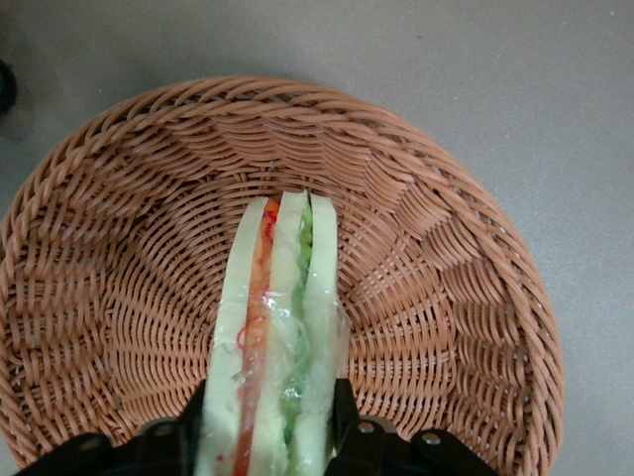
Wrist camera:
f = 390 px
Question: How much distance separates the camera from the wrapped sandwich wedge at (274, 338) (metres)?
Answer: 0.142 m.

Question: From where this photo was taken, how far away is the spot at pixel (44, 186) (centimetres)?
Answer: 18.2 cm.

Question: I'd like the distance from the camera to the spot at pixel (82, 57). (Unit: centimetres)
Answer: 22.4 cm.

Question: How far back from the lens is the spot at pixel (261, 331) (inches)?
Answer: 5.6 in.

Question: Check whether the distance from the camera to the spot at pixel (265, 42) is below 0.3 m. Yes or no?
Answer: Yes.

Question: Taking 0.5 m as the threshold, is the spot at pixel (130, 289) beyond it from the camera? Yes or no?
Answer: No.

